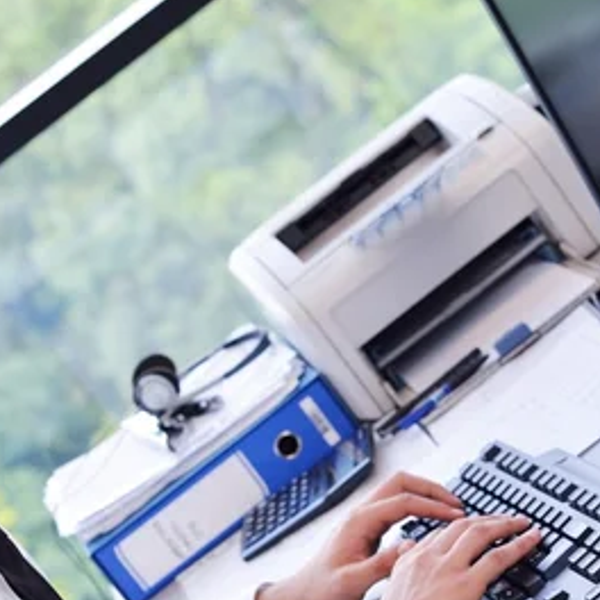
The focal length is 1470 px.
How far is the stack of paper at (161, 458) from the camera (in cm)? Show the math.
Edge pixels: (54, 524), (287, 345)
Real size ~ 39.2 cm
Size in pixels = sqrt((287 - 54)**2 + (524 - 345)**2) = 294 px
Distance from the camera = focal length * real size / size in pixels = 1470 * 39.2 / 294 = 196.0 cm
